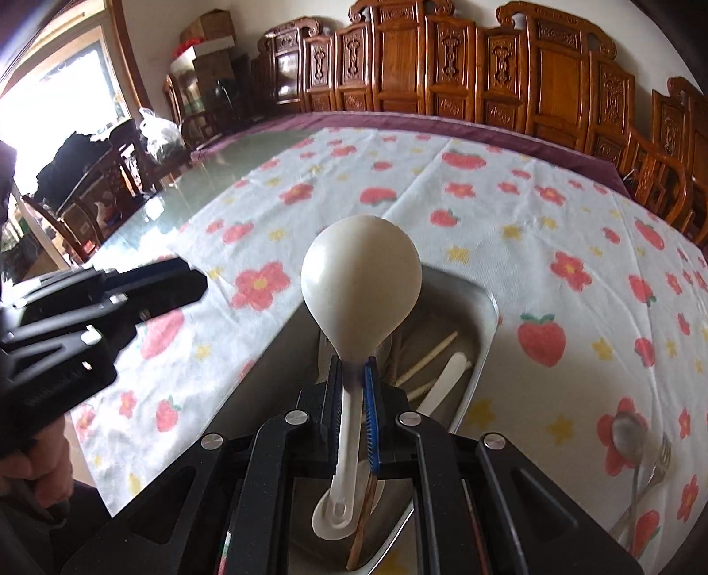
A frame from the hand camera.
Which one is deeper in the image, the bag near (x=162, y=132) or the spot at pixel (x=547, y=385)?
the bag near (x=162, y=132)
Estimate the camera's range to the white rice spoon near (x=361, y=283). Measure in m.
0.108 metres
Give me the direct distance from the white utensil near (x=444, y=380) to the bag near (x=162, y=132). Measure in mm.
1974 millimetres
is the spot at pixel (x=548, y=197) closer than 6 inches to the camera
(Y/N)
N
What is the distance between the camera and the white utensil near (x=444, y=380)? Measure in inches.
7.0 inches
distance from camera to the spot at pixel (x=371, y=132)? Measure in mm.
537 millimetres
